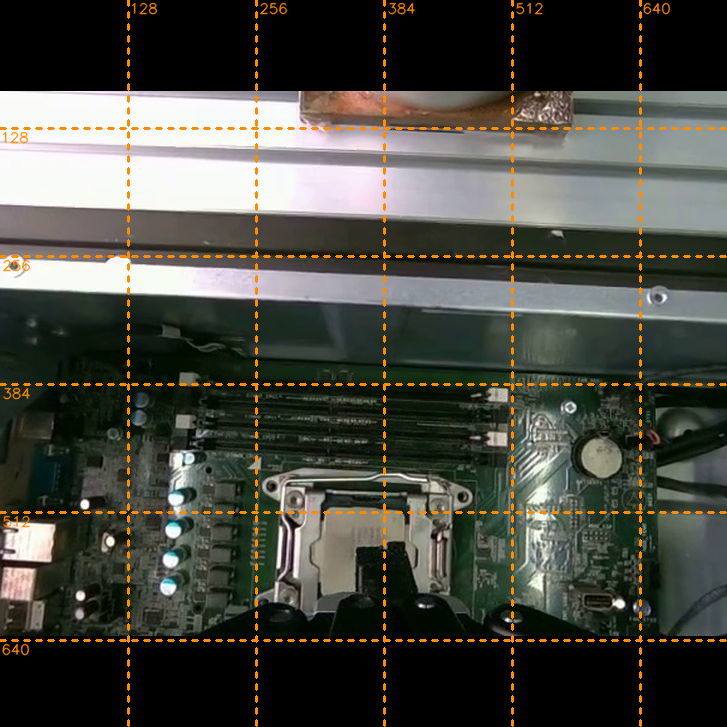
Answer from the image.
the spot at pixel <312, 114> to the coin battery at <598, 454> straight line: 0.24m.
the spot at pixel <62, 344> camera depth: 0.21m.
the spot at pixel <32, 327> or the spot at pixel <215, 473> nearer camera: The spot at pixel <32, 327>.
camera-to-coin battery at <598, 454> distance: 0.24m.
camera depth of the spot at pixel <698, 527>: 0.26m.
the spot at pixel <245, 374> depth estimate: 0.25m.
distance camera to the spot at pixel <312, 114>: 0.29m.
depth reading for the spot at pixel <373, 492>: 0.24m.
